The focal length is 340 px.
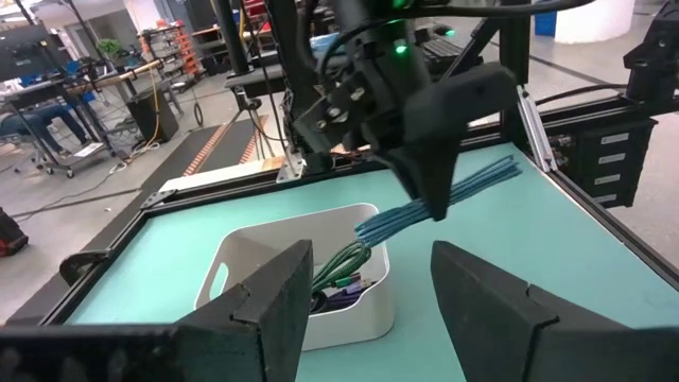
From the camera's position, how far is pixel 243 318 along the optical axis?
2.34 inches

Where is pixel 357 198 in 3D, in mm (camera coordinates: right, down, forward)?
(26, 8, 636)

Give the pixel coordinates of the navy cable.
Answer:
(338, 299)

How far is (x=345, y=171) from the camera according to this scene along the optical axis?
70.7 cm

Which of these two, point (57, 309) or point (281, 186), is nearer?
point (57, 309)

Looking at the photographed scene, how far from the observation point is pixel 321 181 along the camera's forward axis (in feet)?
2.353

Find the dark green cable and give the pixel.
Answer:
(342, 263)

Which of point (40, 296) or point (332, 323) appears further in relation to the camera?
point (40, 296)

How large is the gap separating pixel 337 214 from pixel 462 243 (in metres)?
0.175

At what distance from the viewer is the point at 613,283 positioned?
1.224ft

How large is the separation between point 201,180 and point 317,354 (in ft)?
1.941

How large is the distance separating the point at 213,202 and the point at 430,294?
521 millimetres

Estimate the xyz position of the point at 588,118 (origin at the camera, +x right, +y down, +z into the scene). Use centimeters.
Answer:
(45.8, -14.2, 63.5)

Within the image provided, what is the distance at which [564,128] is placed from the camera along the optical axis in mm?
643

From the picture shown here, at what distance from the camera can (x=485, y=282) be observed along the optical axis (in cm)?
7.6

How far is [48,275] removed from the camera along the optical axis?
2439 millimetres

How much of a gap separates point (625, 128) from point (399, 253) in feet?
1.699

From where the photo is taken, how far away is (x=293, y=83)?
0.550m
